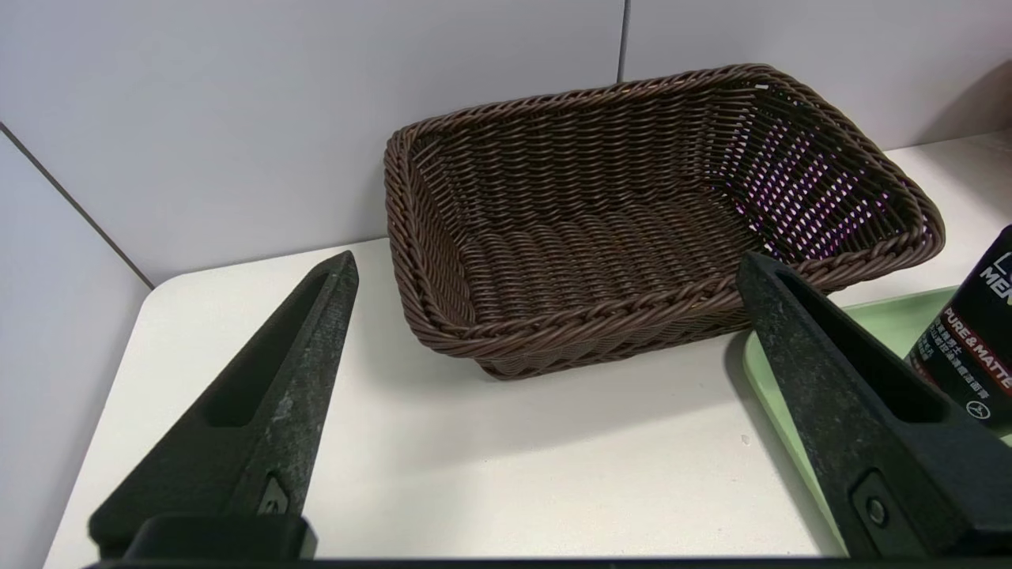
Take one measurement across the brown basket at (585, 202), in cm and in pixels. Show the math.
Real span ≈ 29.9 cm
Edges: (393, 261), (897, 167)
Span in pixels = √((897 − 393)² + (261 − 167)²) = 513 px
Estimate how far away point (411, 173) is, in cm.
34.4
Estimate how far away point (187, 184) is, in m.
0.372
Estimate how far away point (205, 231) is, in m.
0.403
